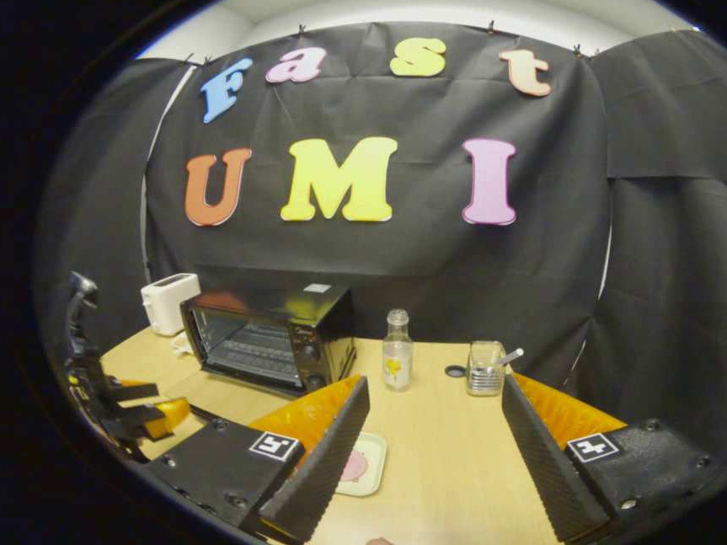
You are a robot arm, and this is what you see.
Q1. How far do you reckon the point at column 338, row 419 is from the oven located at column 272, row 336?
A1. 0.622 m.

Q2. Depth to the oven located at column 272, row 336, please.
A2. 0.663 m.

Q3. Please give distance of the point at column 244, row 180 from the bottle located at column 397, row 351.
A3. 0.790 m.

